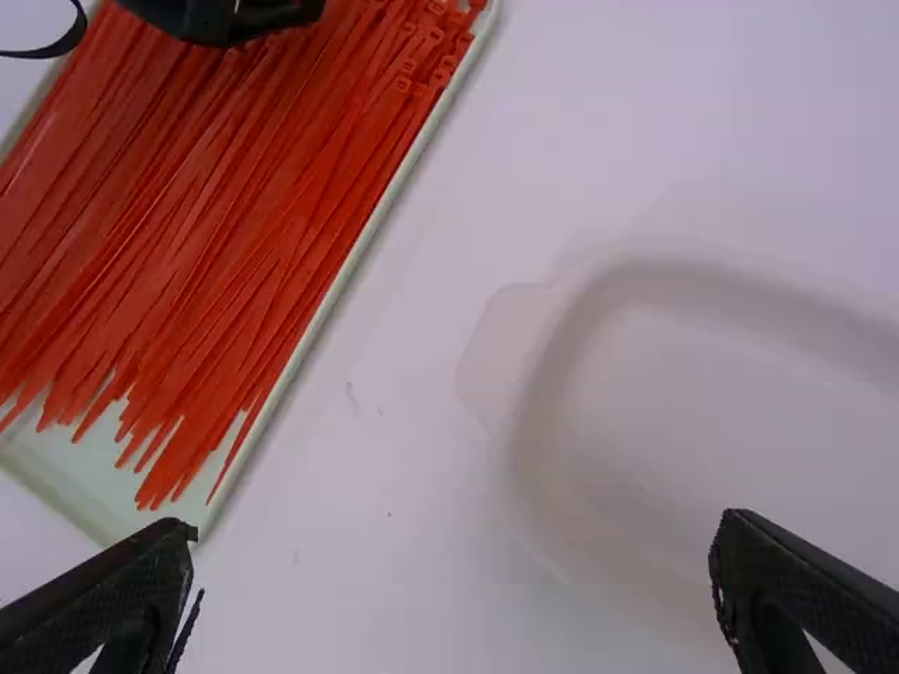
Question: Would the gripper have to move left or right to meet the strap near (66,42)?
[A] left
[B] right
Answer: [A] left

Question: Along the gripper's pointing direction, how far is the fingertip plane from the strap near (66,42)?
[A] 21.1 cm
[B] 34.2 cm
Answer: [B] 34.2 cm

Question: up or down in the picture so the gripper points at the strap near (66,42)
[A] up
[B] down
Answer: [A] up

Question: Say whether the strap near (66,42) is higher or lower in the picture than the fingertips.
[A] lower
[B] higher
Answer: [B] higher

